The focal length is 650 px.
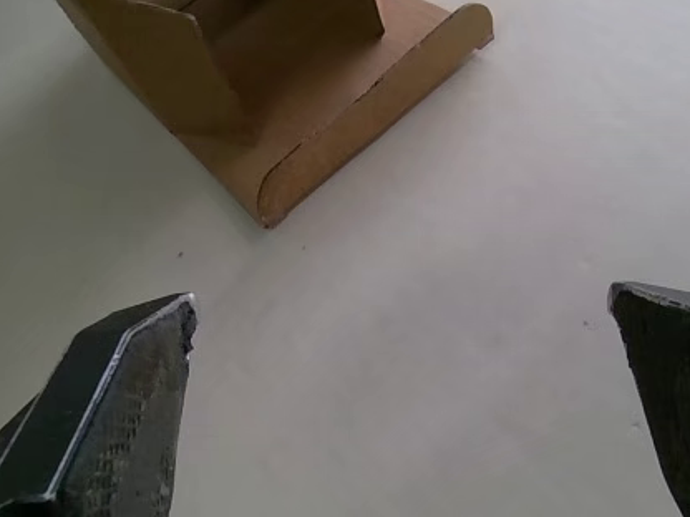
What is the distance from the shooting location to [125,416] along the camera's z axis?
7.1 centimetres

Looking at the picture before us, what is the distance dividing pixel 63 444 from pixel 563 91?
16.9cm

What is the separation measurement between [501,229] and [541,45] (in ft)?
0.230

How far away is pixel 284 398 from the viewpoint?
0.160m

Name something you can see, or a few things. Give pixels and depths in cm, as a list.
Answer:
- box (229,24): 24.7 cm

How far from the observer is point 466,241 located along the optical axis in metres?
0.169

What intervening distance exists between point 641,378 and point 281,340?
0.319 feet

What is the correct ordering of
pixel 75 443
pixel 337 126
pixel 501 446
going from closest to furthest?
pixel 75 443 < pixel 501 446 < pixel 337 126

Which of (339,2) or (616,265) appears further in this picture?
(339,2)

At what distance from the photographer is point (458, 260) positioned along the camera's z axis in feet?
0.548

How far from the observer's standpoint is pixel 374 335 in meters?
0.163

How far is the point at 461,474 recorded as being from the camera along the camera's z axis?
0.136 m

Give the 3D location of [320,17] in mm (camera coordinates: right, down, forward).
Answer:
(-8, -85, 230)

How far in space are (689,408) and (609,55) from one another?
0.140 metres

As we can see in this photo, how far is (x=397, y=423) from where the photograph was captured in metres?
0.147

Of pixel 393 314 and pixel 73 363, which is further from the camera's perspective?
pixel 393 314

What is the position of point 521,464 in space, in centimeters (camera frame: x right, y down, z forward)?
(3.7, 4.3, 13.2)

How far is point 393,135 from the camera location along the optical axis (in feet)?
0.652
